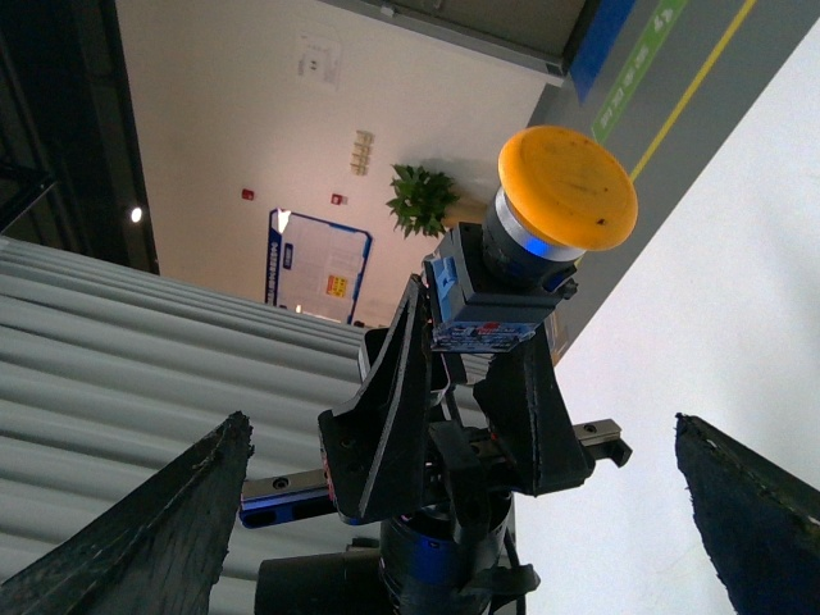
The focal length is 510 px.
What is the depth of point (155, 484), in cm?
7.6
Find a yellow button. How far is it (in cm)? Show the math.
Pixel: (570, 192)
Opposite edges: (500, 174), (635, 200)
Size in the image = √((635 − 500)² + (200 − 174)²) = 137 px
Physical size ≈ 3.4 cm
Depth = focal length × physical size ÷ size in the image = 510 × 3.4 ÷ 137 = 12.7 cm
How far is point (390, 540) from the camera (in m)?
0.211
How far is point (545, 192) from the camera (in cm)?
11.6
